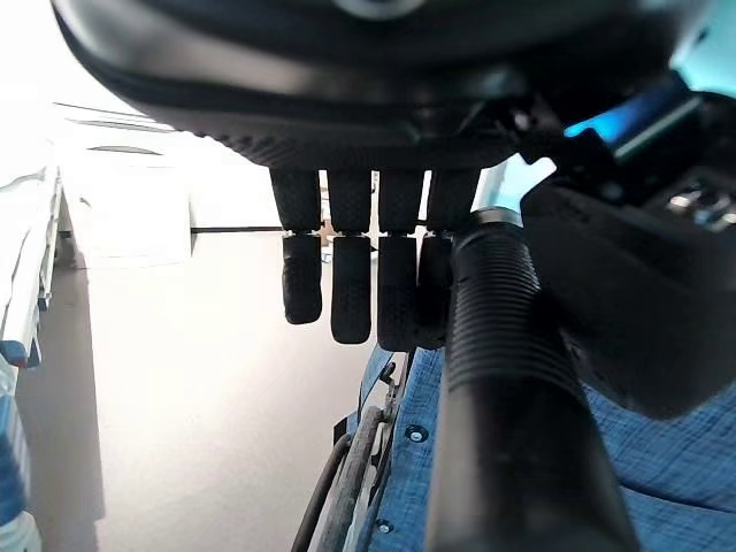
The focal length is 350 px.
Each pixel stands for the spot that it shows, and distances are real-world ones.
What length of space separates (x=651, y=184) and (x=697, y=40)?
0.024 m

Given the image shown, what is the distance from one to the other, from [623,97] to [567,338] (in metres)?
0.043

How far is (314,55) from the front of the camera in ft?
0.171

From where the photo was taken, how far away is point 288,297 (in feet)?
0.417

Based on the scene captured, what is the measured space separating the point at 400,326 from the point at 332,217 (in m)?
0.042

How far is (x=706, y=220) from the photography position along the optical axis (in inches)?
1.90

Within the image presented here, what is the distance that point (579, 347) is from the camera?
0.068 meters

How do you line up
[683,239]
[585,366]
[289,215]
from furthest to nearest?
[289,215] > [585,366] > [683,239]

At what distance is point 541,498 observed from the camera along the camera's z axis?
0.042 meters

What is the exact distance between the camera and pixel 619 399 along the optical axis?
0.067 meters

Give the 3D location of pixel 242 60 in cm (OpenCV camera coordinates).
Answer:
(-2.1, -3.4, 5.2)

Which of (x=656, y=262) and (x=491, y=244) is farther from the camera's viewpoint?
(x=491, y=244)

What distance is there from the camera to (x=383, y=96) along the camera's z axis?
5.7cm

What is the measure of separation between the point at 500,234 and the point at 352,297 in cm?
5.4

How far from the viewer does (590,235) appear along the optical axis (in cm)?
5.7

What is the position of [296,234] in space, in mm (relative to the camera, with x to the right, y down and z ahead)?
(-31, -19, 123)

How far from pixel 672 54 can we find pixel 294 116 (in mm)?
59

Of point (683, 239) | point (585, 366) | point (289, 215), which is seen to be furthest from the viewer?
point (289, 215)

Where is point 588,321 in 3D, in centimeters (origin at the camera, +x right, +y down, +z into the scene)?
(3.8, 0.6, 6.4)

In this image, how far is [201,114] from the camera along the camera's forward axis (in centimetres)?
6.2

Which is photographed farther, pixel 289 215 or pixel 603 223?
pixel 289 215

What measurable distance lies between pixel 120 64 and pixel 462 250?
0.077 meters

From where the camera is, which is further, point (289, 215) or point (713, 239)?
point (289, 215)
